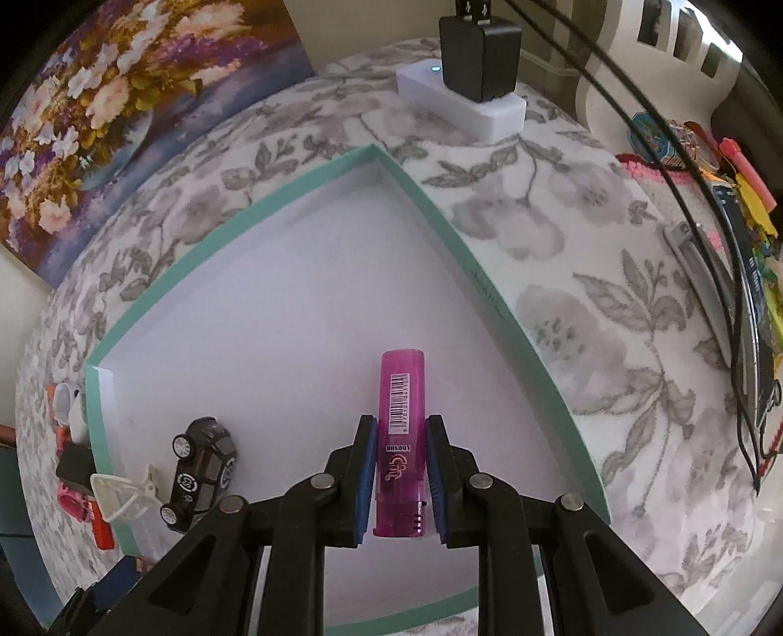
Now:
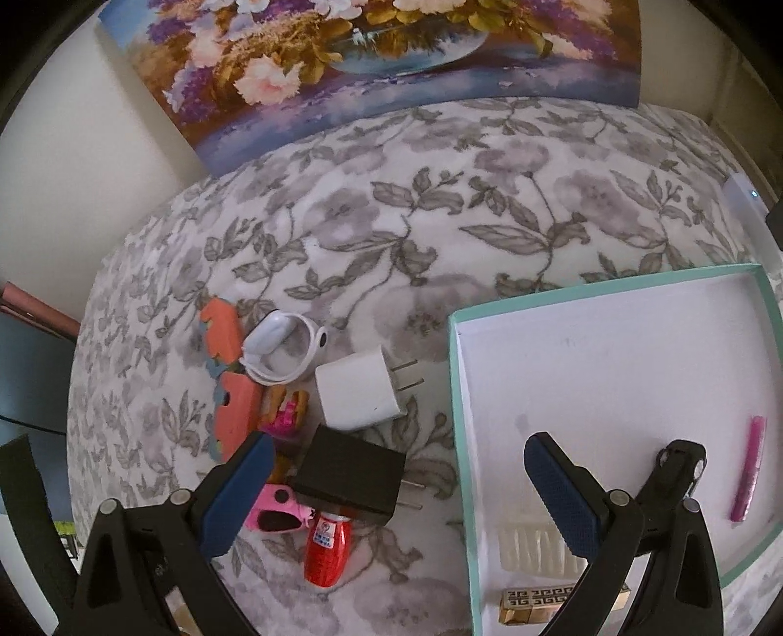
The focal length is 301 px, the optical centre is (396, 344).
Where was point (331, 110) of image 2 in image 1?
[92, 219]
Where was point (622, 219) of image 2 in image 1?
[207, 220]
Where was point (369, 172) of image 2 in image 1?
[100, 267]
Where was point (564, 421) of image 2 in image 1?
[146, 415]
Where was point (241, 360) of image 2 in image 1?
[54, 417]
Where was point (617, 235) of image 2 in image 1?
[196, 239]
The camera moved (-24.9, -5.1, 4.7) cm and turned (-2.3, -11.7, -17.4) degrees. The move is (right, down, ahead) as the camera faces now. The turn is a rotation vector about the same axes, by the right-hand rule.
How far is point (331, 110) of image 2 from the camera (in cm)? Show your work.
In image 1: (92, 219)
Lens distortion: too large to triangulate
Depth ≈ 26.5 cm
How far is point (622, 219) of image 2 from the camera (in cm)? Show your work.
In image 1: (207, 220)
Lens distortion: too large to triangulate
Depth ≈ 16.8 cm
